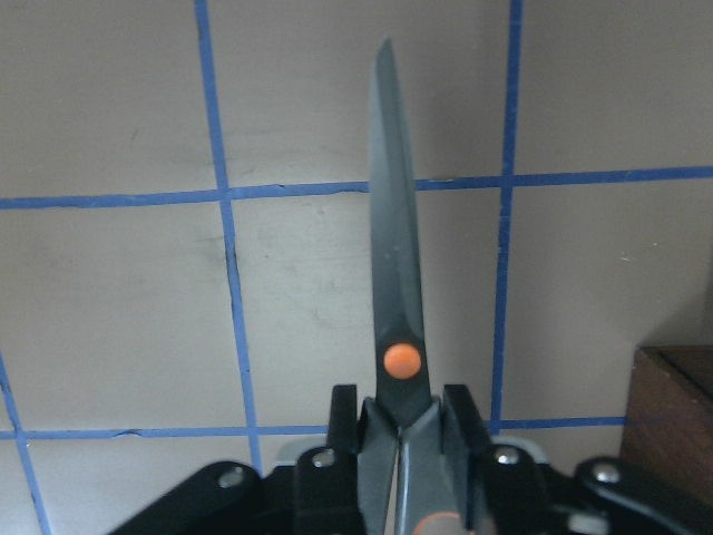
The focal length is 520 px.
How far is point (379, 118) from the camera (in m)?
0.13
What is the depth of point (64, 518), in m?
0.55
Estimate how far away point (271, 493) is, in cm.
11.1
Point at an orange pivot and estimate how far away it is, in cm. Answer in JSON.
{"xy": [402, 357], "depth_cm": 14.3}
